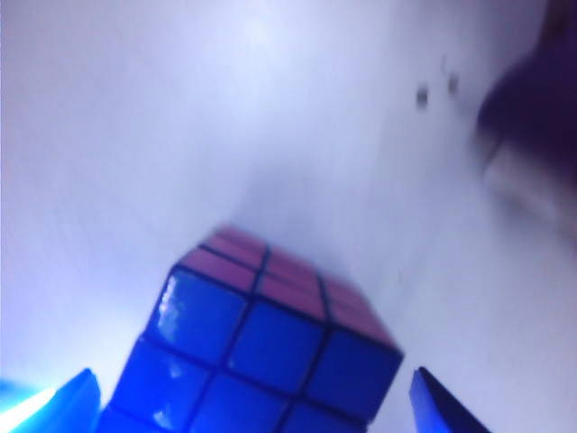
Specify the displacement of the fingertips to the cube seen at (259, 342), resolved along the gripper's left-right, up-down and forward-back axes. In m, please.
0.001 meters to the right; 0.009 meters up; 0.002 meters forward
